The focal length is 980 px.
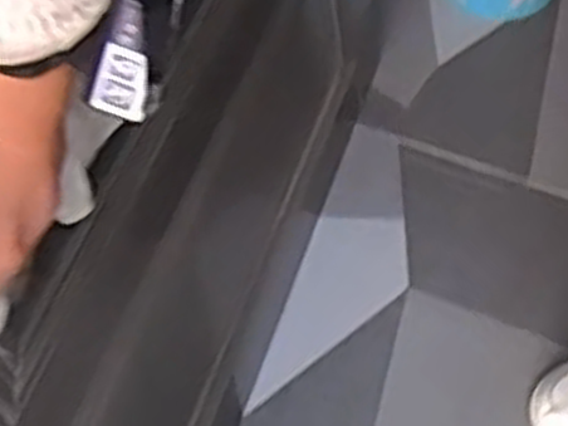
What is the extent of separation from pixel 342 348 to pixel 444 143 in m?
0.340

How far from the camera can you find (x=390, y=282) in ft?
4.164

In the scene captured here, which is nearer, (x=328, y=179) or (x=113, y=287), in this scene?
(x=113, y=287)

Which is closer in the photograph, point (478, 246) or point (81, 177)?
point (81, 177)

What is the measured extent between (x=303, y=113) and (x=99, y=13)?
73.4 cm

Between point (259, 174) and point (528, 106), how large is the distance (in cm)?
47.3

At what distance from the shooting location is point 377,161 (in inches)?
54.36

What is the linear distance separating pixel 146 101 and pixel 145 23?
0.044m

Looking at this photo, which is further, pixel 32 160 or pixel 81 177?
pixel 81 177

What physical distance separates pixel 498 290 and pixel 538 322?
6.7 centimetres

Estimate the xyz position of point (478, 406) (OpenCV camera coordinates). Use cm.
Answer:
(22.9, 22.9, 115.2)

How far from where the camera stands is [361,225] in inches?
52.14

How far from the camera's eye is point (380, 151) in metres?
1.387

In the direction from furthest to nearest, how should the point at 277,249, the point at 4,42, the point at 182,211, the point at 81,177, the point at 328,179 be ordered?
the point at 328,179 > the point at 277,249 > the point at 182,211 > the point at 81,177 > the point at 4,42

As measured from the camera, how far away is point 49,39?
0.468 m

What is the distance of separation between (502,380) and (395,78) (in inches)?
19.70

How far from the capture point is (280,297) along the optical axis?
4.132ft

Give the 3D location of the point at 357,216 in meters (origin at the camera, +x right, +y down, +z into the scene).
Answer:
(0.100, 0.005, 1.334)

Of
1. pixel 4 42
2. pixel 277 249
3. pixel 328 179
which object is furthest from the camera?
pixel 328 179

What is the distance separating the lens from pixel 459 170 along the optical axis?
1348mm

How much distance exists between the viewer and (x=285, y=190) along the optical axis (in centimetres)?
119.5

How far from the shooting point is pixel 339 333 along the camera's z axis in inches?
49.14

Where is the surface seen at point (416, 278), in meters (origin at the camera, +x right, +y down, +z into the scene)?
(0.171, 0.084, 1.261)
